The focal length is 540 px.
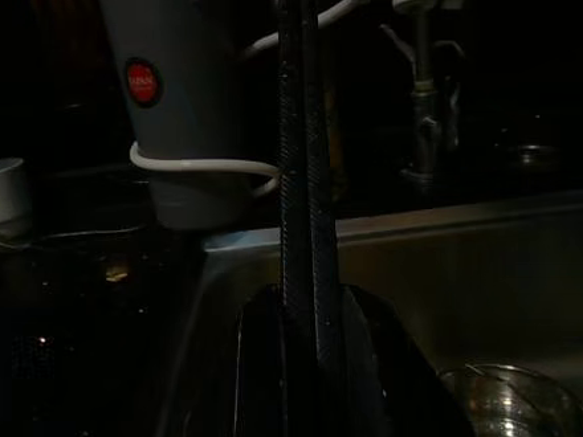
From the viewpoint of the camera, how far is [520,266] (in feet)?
1.807

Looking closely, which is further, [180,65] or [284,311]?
[180,65]

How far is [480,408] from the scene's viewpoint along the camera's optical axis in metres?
0.500

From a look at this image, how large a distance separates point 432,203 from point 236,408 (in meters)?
0.525

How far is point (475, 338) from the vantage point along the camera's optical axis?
0.575m

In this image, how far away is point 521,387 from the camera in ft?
1.647

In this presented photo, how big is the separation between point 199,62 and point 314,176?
1.360ft

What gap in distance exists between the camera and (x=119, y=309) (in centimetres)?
42.6

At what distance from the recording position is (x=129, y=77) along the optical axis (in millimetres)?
505

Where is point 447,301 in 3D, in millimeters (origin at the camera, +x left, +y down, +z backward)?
(-159, 84, -563)

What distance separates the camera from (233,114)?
53.6 cm

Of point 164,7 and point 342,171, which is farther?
point 342,171

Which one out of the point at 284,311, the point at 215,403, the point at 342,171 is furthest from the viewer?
the point at 342,171

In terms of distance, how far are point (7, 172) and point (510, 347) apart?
0.578m

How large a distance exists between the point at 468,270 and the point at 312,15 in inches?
18.02

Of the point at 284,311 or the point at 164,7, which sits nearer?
the point at 284,311

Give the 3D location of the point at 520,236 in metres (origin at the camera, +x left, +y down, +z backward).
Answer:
(-0.224, 0.017, -0.542)

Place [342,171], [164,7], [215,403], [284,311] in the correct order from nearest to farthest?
[215,403] < [284,311] < [164,7] < [342,171]

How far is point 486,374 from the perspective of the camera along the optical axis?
1.693ft

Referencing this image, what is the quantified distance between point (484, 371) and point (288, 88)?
46.4 cm

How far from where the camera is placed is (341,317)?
0.094m

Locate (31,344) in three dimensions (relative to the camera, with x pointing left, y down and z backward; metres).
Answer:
(0.190, 0.092, -0.386)

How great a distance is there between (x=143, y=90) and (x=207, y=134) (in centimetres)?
7.1
